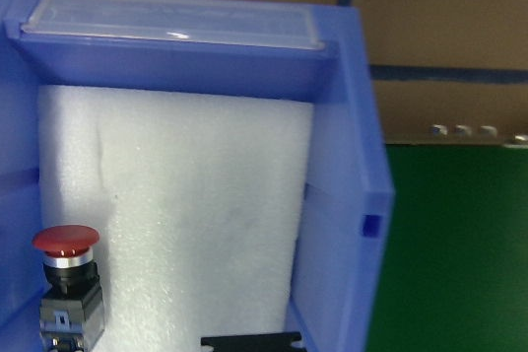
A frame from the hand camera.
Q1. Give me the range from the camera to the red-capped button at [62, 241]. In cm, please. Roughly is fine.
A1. Looks like 26cm.

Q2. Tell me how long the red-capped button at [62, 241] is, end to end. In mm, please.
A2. I'd guess 36mm.

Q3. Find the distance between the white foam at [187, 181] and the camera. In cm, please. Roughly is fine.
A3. Approximately 28cm.

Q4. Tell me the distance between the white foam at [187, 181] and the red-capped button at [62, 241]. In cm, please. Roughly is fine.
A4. The distance is about 8cm.

